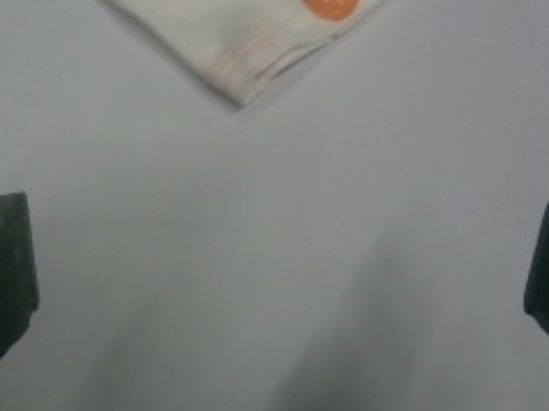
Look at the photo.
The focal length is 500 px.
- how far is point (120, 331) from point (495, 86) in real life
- 15.8 centimetres
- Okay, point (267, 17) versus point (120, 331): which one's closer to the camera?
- point (120, 331)
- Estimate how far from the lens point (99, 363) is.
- 11.4 centimetres
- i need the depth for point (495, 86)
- 19.1 centimetres
